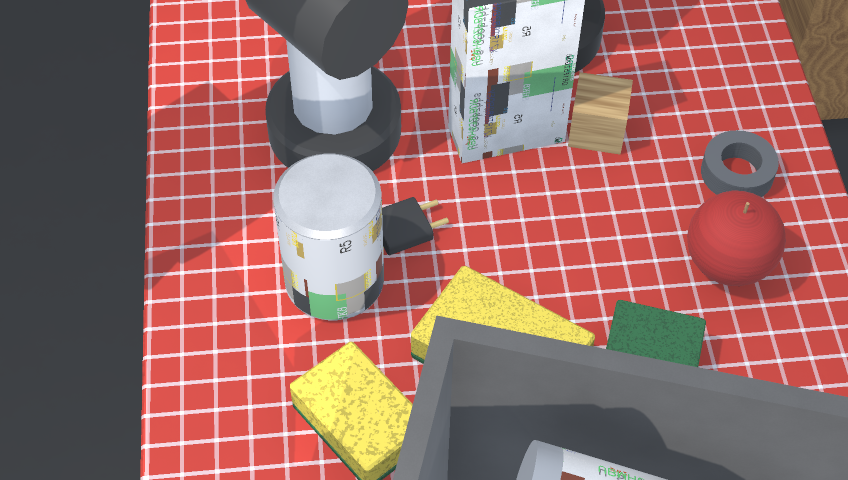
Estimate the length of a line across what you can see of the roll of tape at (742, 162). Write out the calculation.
Actual span ≈ 5.9 cm
Endpoints: (702, 161), (778, 164)
Span in pixels = sqrt((778 - 702)^2 + (164 - 161)^2) = 76 px
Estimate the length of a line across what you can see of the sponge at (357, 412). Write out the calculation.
Actual span ≈ 6.0 cm
Endpoints: (325, 442), (391, 383)
Span in pixels = sqrt((391 - 325)^2 + (442 - 383)^2) = 89 px
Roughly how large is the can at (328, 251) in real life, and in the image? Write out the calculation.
Actual span ≈ 12.4 cm
Endpoints: (326, 154), (331, 319)
Span in pixels = sqrt((331 - 326)^2 + (319 - 154)^2) = 165 px
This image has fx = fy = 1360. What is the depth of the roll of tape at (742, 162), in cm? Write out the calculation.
Depth = focal length * actual span / span in pixels = 1360 * 5.9 / 76 = 105.6 cm
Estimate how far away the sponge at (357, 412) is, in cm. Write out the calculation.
Depth = focal length * actual span / span in pixels = 1360 * 6.0 / 89 = 91.7 cm
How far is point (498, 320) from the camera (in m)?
0.960
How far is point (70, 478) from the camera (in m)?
1.696
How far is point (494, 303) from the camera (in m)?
0.968
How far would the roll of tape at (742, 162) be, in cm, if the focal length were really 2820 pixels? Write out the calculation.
Depth = focal length * actual span / span in pixels = 2820 * 5.9 / 76 = 218.9 cm
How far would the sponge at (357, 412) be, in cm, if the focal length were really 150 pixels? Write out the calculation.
Depth = focal length * actual span / span in pixels = 150 * 6.0 / 89 = 10.1 cm
